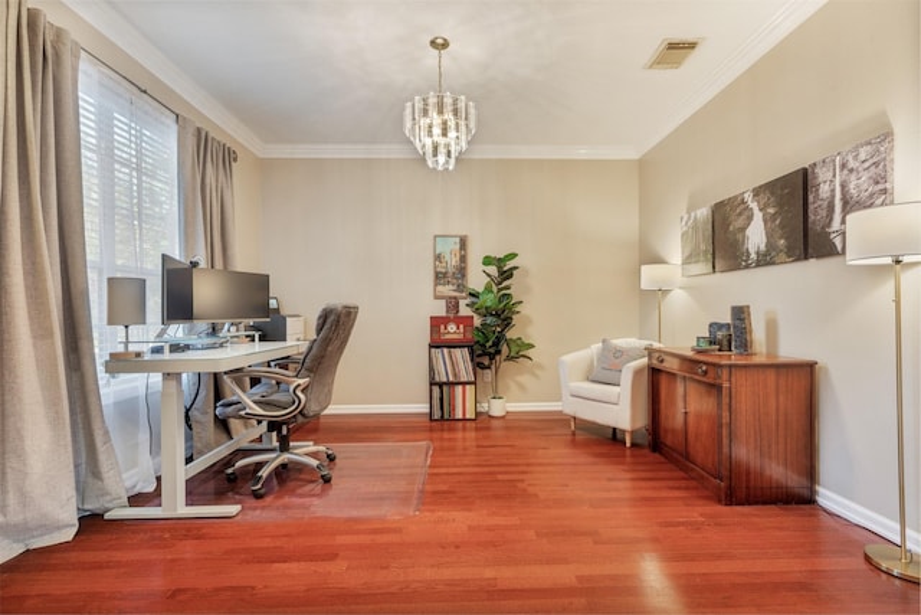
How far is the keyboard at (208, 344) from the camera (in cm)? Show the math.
Edges: (187, 344), (228, 342)
True size ~ 24.1 cm
Apparent size = sqrt((228 - 187)**2 + (344 - 342)**2) = 41 px
Focal length ~ 450 px
Depth = focal length * true size / apparent size = 450 * 24.1 / 41 = 264.5 cm
